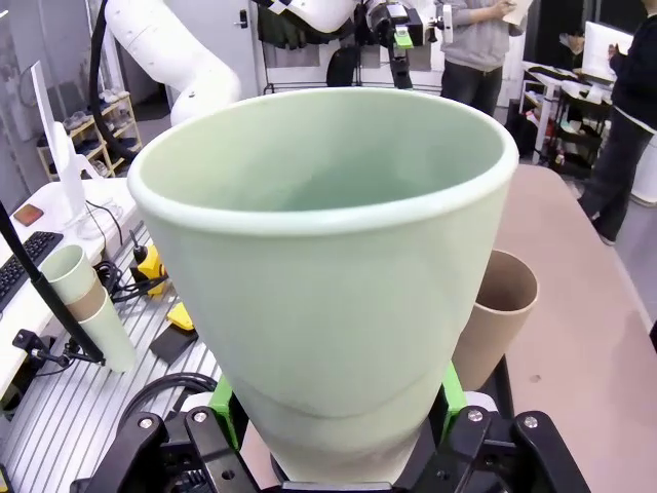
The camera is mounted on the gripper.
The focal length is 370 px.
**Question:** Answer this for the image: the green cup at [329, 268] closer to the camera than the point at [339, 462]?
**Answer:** yes

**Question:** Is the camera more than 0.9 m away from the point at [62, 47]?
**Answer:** yes

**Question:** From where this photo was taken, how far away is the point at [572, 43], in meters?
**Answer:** 2.684 m

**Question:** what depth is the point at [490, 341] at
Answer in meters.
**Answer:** 0.316 m

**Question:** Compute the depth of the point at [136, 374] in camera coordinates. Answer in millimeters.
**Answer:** 599 mm

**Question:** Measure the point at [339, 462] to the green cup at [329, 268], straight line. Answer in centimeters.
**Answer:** 7.9 cm

